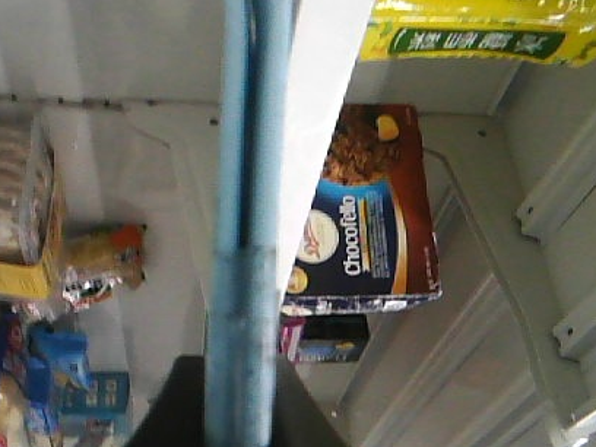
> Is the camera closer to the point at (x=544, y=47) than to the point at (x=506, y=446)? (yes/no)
yes
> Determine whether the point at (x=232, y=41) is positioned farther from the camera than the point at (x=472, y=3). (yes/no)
no
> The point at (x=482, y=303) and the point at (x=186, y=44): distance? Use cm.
approx. 42 centimeters
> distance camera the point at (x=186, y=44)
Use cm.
approx. 72 centimeters
